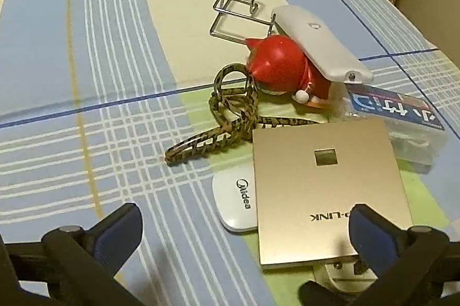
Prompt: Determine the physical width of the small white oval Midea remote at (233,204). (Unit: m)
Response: 0.023 m

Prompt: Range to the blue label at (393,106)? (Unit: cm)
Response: 26.4 cm

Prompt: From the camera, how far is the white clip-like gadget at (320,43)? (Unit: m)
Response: 0.289 m

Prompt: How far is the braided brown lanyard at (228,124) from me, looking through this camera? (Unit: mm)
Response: 245 mm

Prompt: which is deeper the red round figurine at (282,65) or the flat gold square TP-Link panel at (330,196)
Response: the red round figurine

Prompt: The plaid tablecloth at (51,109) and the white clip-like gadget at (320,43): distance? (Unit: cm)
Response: 20.7 cm

